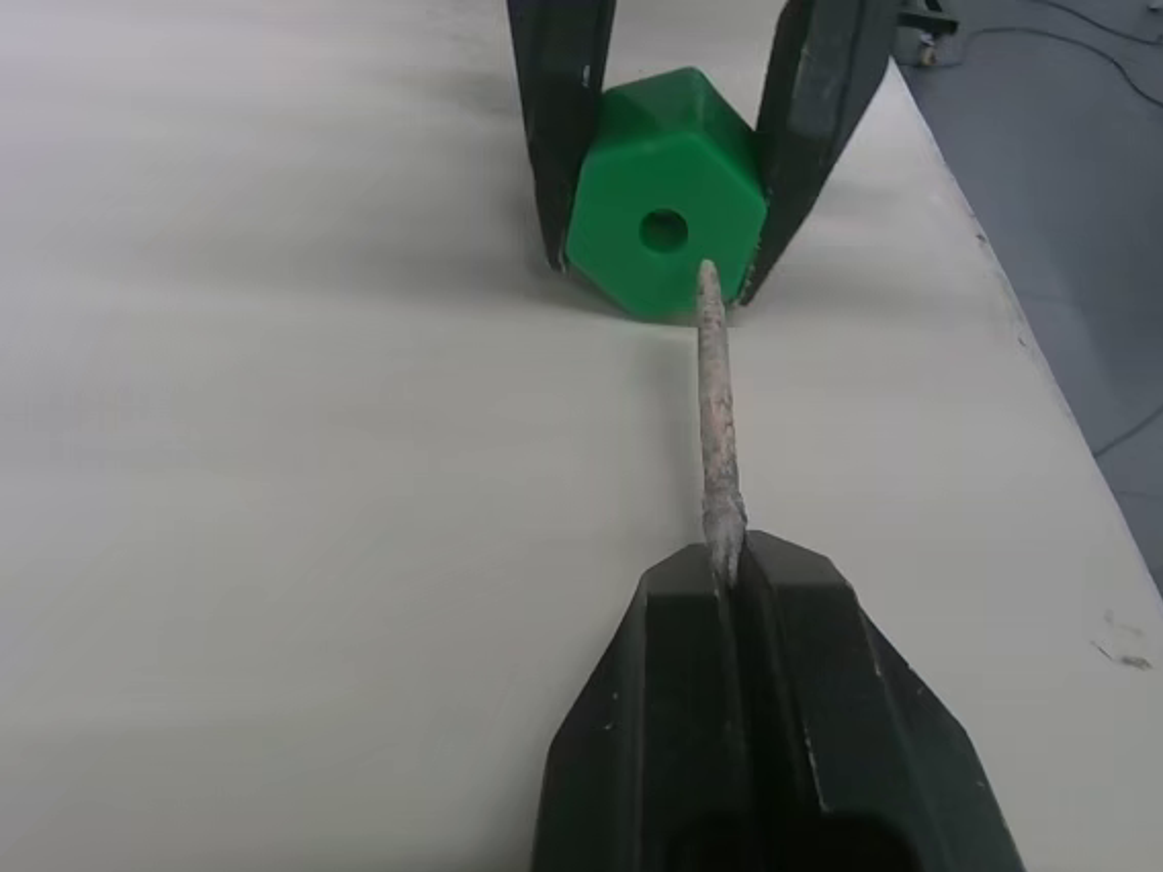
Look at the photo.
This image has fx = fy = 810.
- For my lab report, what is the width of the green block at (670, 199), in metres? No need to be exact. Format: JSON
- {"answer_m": 0.03}
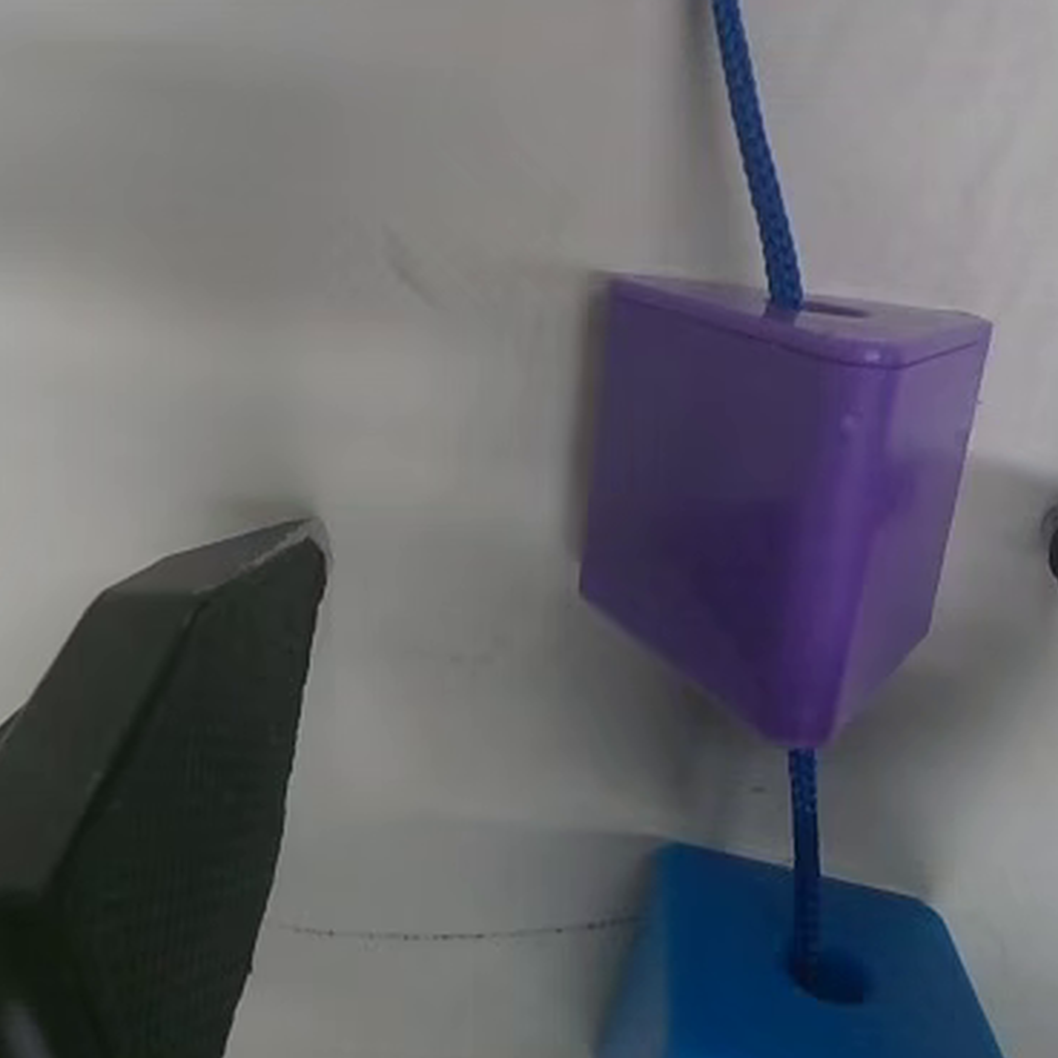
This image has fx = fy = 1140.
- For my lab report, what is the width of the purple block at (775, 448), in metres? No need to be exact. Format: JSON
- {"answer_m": 0.03}
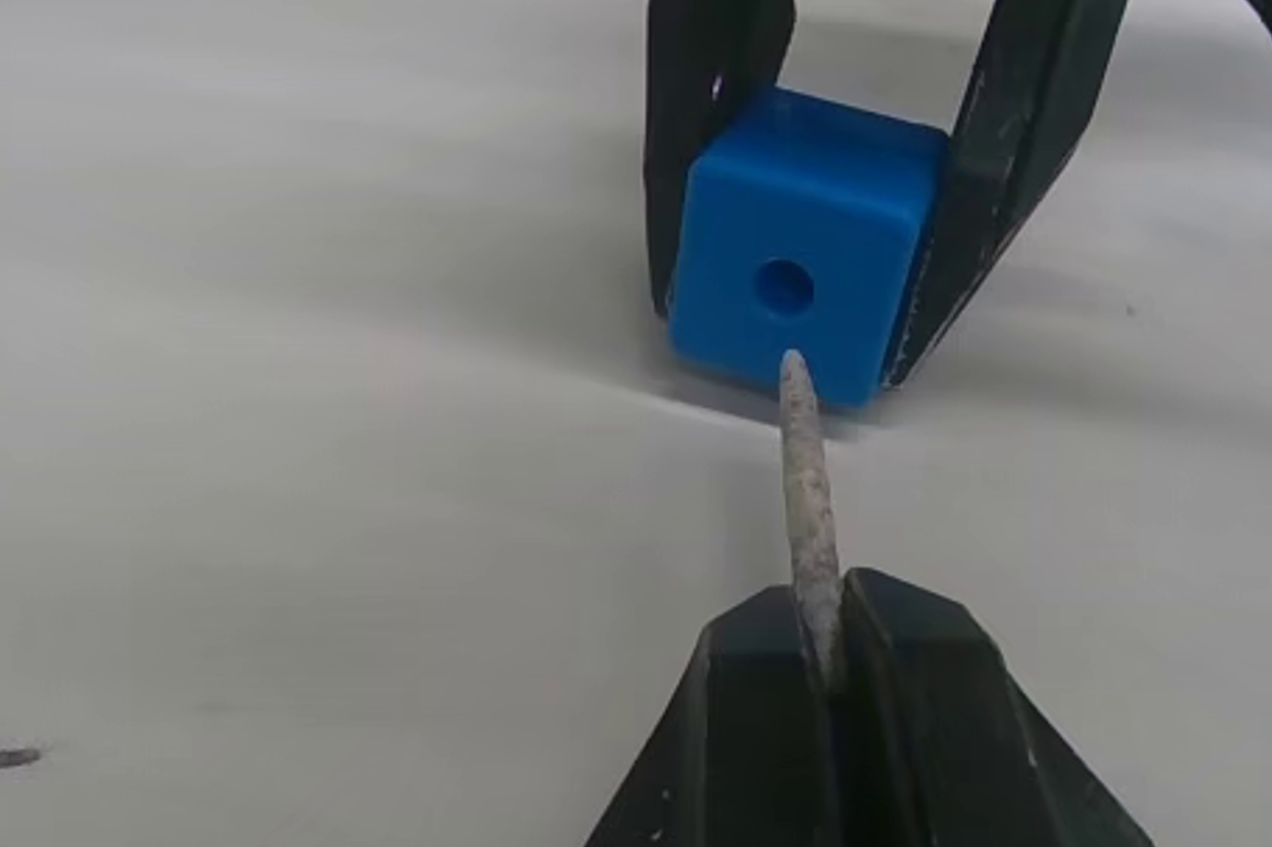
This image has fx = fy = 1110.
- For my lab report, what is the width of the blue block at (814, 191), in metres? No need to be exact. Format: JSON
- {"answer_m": 0.03}
